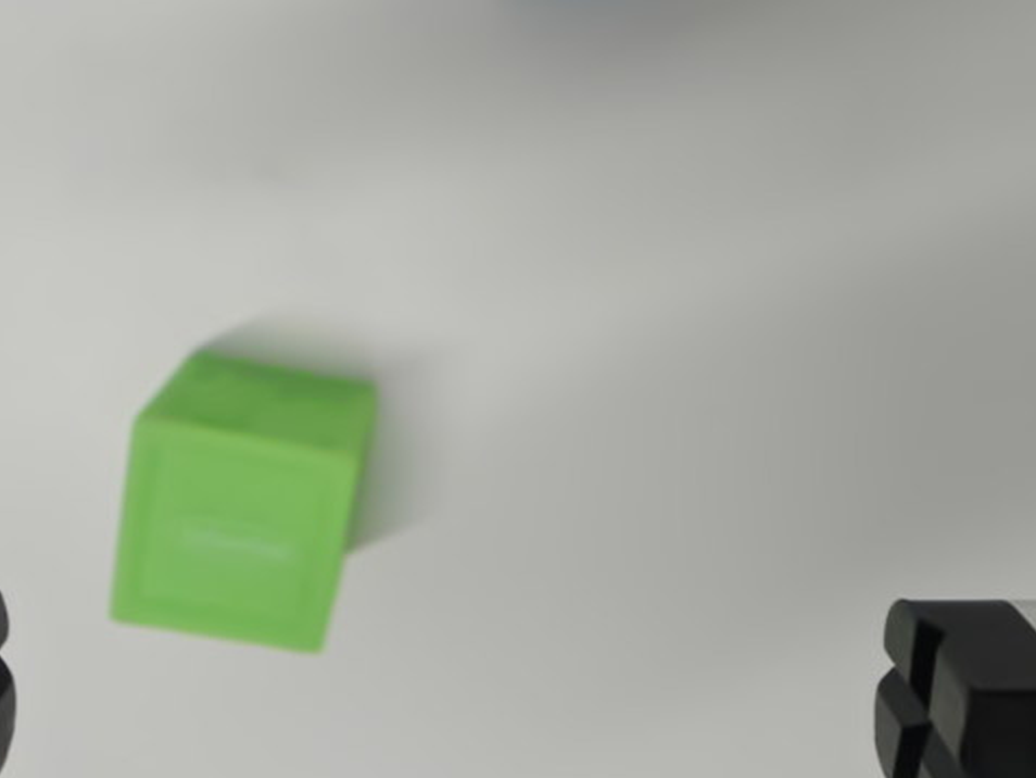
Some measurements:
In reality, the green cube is 5 cm wide.
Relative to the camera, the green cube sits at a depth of 27 cm.
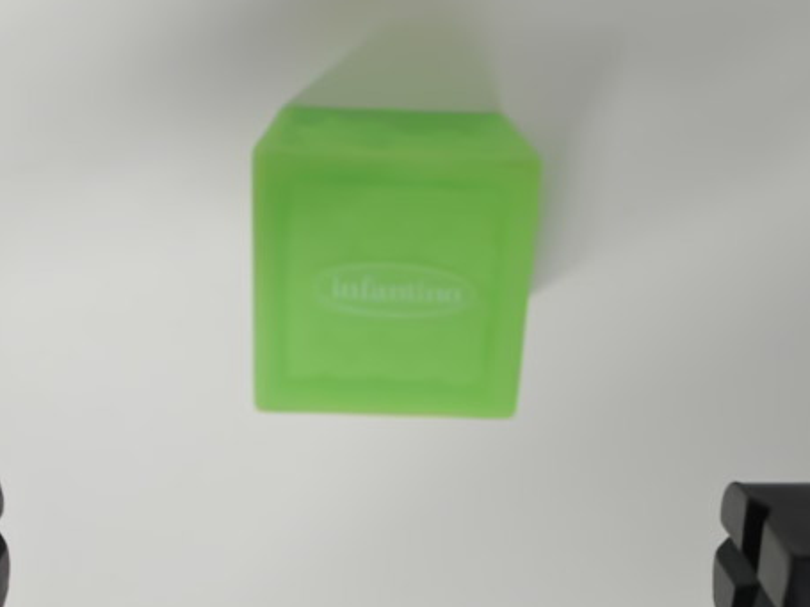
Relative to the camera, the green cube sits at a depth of 17 cm.
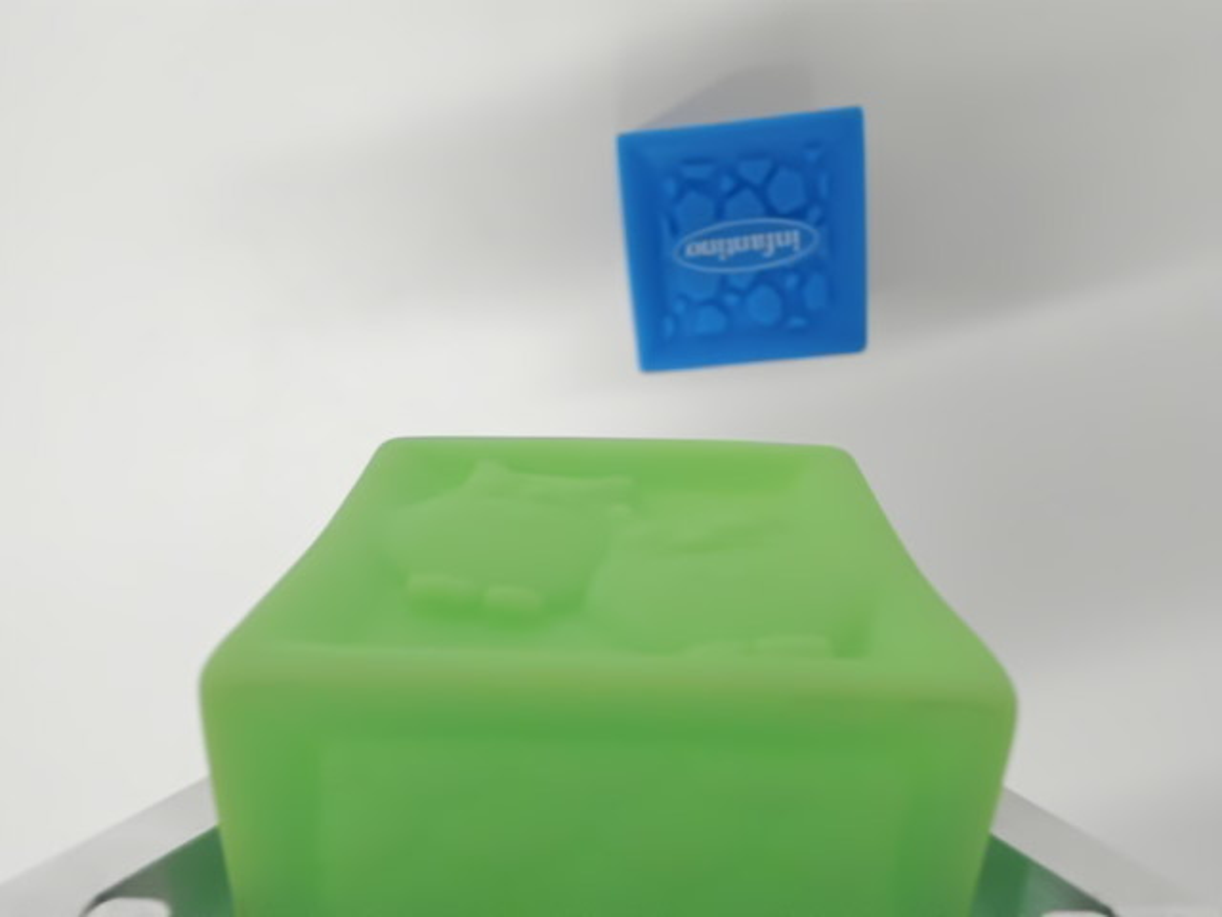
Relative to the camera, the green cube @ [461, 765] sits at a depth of 7 cm.
